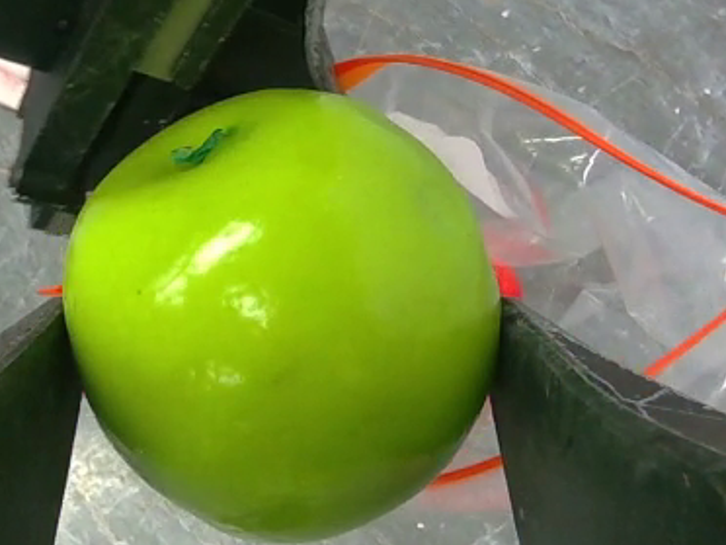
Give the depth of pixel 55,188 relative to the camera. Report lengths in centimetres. 15.2 cm
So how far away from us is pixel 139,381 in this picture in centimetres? 11.3 cm
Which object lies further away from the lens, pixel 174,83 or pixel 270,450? Pixel 174,83
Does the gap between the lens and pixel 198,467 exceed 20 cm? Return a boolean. False
